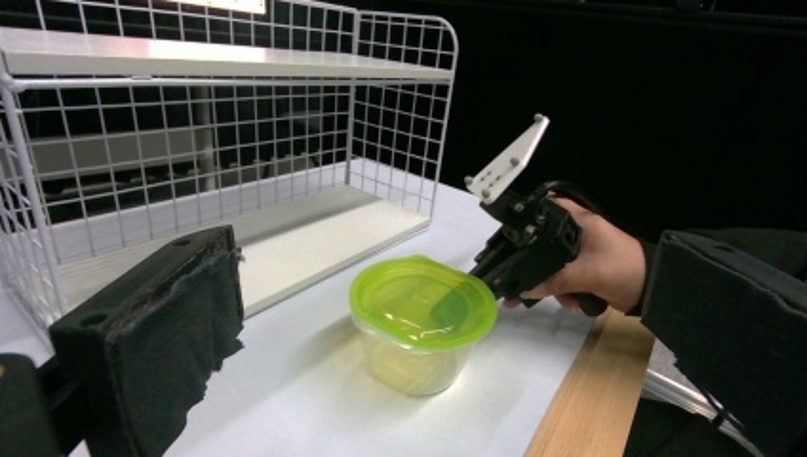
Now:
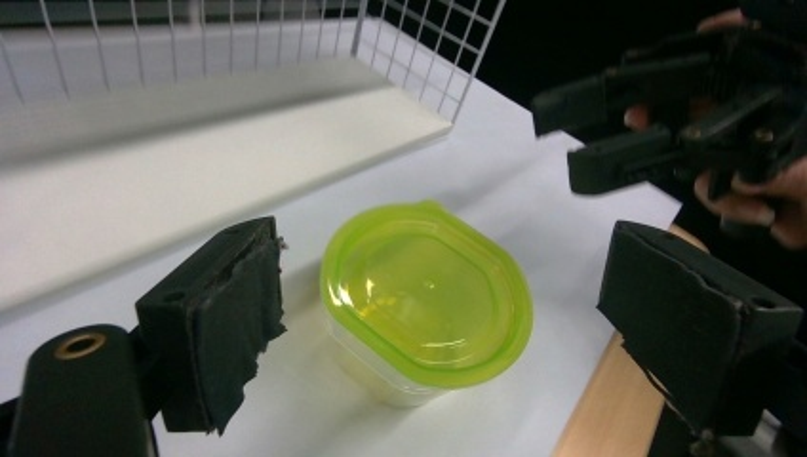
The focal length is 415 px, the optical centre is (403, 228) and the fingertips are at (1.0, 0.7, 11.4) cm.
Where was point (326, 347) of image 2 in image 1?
[361, 365]
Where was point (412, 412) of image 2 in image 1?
[432, 398]
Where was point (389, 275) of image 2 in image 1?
[396, 300]
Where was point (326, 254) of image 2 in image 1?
[349, 295]
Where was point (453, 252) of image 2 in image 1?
[438, 282]
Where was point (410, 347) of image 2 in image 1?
[416, 332]
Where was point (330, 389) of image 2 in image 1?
[368, 391]
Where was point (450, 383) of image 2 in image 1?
[448, 346]
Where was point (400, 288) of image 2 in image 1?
[405, 306]
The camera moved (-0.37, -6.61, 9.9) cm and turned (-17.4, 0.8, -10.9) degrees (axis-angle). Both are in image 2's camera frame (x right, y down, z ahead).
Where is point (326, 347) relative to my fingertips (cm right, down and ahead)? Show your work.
In image 1: (361, 365)
Lens distortion: small
With the camera's turn undone = (361, 365) rotated by (17.4, -0.8, 10.9) degrees = (345, 225)
Parallax in y = 225 − 347 = -122 px
Pixels from centre = 225 − 228 = -3 px
Depth = (focal length × move down − pixels from centre × move ahead) / parallax = (415 × (-6.61) − (-3) × 9.9) / (-122) = (-2743.15 − (-29.7)) / (-122) = -2713.45 / (-122) = 22.2 cm
Right of the camera = (x − centre x) × depth / focal length = (326 − 403) × 22.2 / 415 = -4.1 cm
Down from the camera = (y − centre y) × depth / focal length = (347 − 228) × 22.2 / 415 = 6.4 cm
Offset = (right, down, depth) − fingertips = (-4.1, 6.4, 22.2) − (1.0, 0.7, 11.4) = (-5.1, 5.7, 10.8) cm
Is that point where the fingertips would close? no
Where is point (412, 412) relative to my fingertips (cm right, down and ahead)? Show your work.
In image 1: (432, 398)
Lens distortion: small
With the camera's turn undone = (432, 398) rotated by (17.4, -0.8, 10.9) degrees = (405, 266)
Parallax in y = 266 − 412 = -146 px
Pixels from centre = 266 − 228 = 38 px
Depth = (focal length × move down − pixels from centre × move ahead) / parallax = (415 × (-6.61) − 38 × 9.9) / (-146) = (-2743.15 − 376.2) / (-146) = -3119.35 / (-146) = 21.4 cm
Right of the camera = (x − centre x) × depth / focal length = (412 − 403) × 21.4 / 415 = 0.5 cm
Down from the camera = (y − centre y) × depth / focal length = (412 − 228) × 21.4 / 415 = 9.5 cm
Offset = (right, down, depth) − fingertips = (0.5, 9.5, 21.4) − (1.0, 0.7, 11.4) = (-0.5, 8.8, 10.0) cm
Is that point where the fingertips would close? no
